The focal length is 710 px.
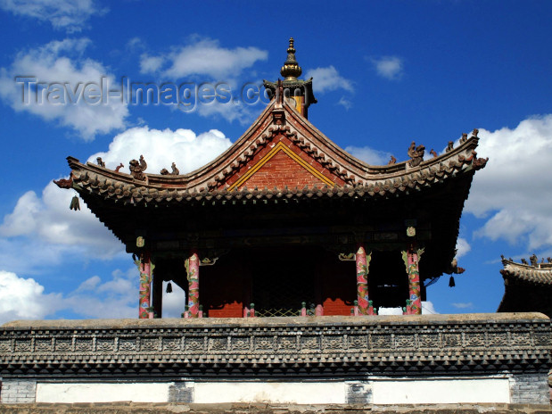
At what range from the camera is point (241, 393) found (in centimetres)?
1571

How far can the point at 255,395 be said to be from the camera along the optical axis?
1568cm

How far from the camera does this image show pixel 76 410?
13.6 metres

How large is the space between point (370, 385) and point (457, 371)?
76.2 inches

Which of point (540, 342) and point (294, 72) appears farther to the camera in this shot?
point (294, 72)

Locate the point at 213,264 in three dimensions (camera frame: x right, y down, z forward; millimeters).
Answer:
(-1833, 1689, 20796)

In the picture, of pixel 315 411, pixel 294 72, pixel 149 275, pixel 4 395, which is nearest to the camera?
pixel 315 411

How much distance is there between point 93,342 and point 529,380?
9750mm

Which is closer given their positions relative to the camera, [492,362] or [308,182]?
[492,362]

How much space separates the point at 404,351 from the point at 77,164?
395 inches

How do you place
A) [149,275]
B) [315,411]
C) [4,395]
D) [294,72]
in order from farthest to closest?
[294,72], [149,275], [4,395], [315,411]

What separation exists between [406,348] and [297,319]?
8.12 ft

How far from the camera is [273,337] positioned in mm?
15836

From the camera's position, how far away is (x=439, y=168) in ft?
62.7

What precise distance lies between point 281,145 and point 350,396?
9382 mm

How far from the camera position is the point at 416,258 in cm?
1991

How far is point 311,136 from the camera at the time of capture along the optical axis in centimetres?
2238

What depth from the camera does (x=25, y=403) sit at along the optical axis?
48.5ft

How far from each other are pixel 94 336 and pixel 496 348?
9.00m

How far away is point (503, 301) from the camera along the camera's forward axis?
33444mm

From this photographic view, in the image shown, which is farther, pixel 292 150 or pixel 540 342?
pixel 292 150

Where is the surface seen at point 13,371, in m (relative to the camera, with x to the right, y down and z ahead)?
(-6.09, 3.82, 16.43)

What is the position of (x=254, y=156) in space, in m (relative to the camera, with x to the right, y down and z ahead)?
(-0.67, -1.59, 22.30)
